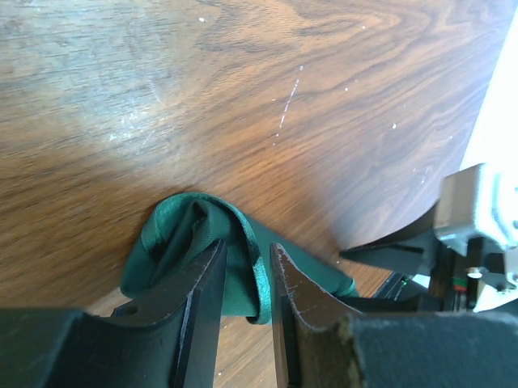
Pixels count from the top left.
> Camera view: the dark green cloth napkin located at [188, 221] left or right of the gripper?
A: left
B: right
A
